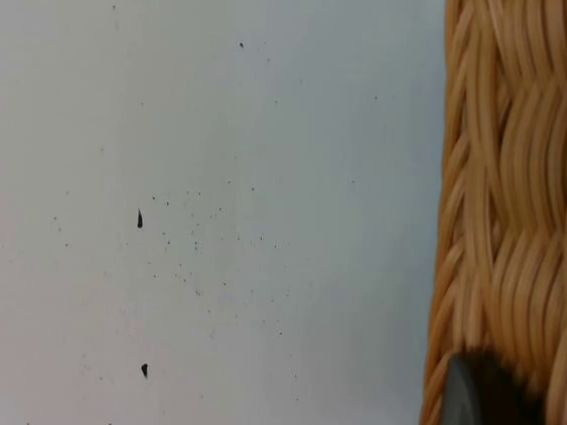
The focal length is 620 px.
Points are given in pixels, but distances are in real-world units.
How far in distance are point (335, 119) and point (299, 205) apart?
0.129 feet

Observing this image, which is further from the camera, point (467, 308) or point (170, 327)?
point (170, 327)

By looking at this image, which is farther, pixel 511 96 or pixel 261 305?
pixel 261 305

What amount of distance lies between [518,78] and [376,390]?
0.586 feet

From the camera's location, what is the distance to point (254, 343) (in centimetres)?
24.1

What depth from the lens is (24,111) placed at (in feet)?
0.648

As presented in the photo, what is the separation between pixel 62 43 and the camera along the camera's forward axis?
0.203 m

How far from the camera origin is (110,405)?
0.715 feet

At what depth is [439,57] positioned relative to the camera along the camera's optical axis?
28.6cm

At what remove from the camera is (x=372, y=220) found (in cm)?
26.8

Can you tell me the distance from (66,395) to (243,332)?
66mm

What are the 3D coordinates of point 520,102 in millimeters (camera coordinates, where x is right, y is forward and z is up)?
(49, 129, 23)

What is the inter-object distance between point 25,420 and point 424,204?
18.4 cm

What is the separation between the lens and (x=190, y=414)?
0.762ft

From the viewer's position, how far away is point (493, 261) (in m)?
0.136

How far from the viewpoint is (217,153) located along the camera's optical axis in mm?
230

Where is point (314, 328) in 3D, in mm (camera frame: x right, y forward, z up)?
(13, 254, -48)

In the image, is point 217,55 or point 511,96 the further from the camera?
point 217,55

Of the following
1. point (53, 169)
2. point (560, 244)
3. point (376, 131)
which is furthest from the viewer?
point (376, 131)

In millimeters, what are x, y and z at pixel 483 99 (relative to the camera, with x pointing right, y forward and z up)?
(44, 137, 25)

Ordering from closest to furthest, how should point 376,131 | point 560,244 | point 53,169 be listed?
1. point 560,244
2. point 53,169
3. point 376,131

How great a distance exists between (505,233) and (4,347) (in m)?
0.156

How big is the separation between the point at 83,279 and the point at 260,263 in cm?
6.6
